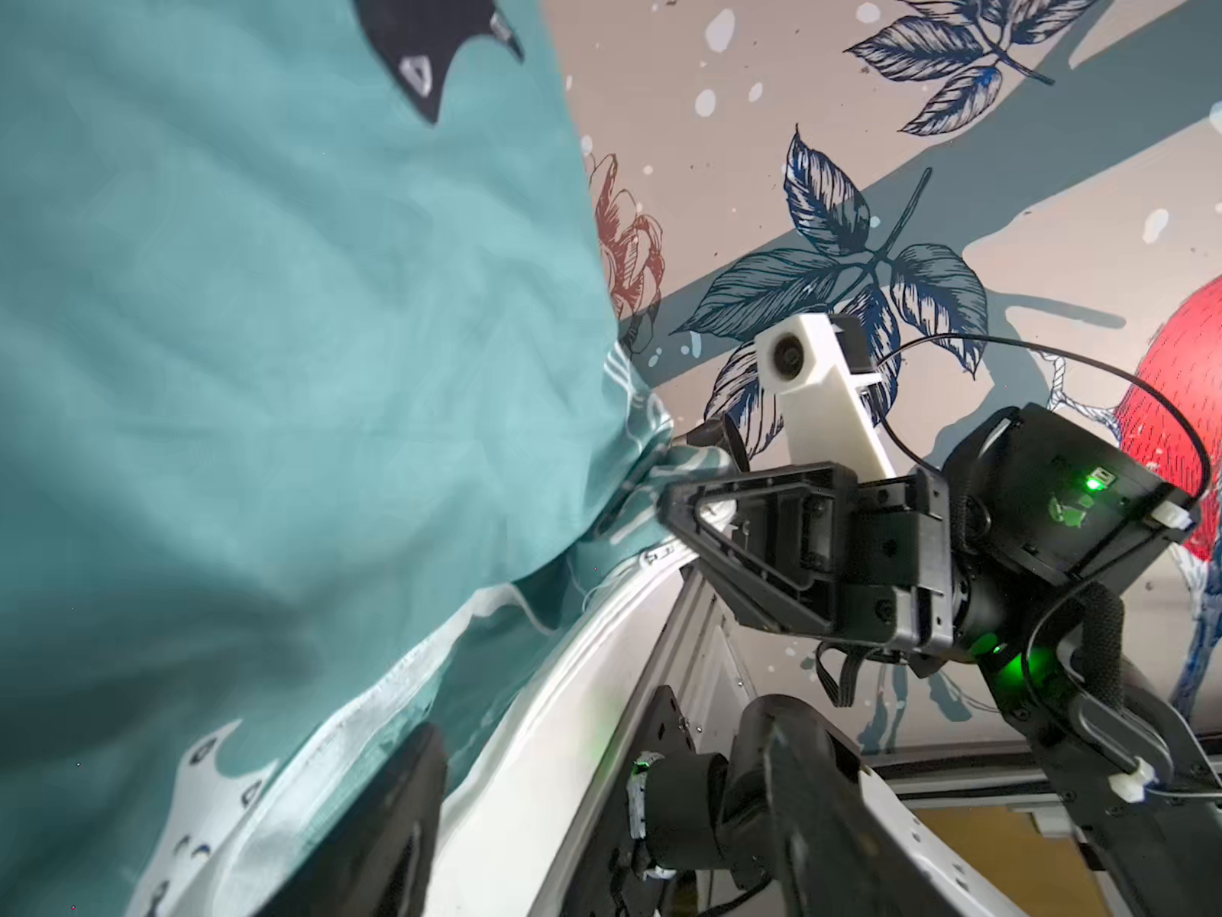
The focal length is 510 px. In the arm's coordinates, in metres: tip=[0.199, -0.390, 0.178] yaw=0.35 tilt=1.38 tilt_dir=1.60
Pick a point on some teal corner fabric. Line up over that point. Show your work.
Teal corner fabric: at (250, 399)
Going straight down, the gripper lands at: (279, 799)
Gap right in the picture ≈ -0.071 m
Gap up in the picture ≈ 0.035 m
Picture right, in the arm's axes = (cos(yaw), sin(yaw)) = (cos(0.35), sin(0.35)) = (0.939, 0.343)
Picture up, in the arm's axes = (-sin(yaw), cos(yaw)) = (-0.343, 0.939)
Move = gap right * picture right + gap up * picture up = -0.071 * (0.939, 0.343) + 0.035 * (-0.343, 0.939) = (-0.079, 0.009) m
New position = tip + move = (0.199, -0.390) + (-0.079, 0.009) = (0.120, -0.381) m
Length of the move = sqrt((-0.079)^2 + 0.009^2) = 0.080 m
Lined up before moving (within 0.02 m)? 0.080 >= 0.02, so no
